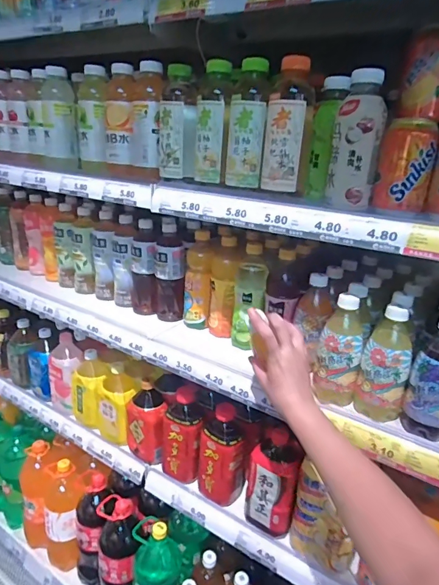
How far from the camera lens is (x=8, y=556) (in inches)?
44.54

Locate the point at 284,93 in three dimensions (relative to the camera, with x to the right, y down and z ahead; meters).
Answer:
(0.089, -0.272, 0.543)

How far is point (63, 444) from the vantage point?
112.4cm

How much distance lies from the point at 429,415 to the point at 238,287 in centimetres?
36.5

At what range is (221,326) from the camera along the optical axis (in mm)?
794

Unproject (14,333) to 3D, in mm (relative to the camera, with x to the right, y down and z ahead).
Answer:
(-574, 117, 1112)

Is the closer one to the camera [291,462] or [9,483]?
[291,462]

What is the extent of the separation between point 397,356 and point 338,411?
124 mm

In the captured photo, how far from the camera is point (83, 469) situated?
3.600 feet

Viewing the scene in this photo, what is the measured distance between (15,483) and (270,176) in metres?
1.081

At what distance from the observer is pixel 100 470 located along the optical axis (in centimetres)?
107.5

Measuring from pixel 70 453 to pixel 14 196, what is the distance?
2.401 feet

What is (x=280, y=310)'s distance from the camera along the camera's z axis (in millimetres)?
701

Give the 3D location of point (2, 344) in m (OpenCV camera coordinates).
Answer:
(-0.620, 0.148, 1.133)

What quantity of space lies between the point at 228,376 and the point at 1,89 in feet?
2.571

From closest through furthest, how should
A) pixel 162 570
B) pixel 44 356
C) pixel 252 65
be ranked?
pixel 252 65
pixel 162 570
pixel 44 356

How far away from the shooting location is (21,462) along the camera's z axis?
109.5 centimetres

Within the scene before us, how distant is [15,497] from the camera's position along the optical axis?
110.6 centimetres

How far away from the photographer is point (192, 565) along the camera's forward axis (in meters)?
0.920

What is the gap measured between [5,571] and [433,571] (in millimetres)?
1263

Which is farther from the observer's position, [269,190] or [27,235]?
[27,235]

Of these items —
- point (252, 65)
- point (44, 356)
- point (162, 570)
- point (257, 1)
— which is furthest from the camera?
point (44, 356)

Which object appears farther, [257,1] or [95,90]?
[95,90]
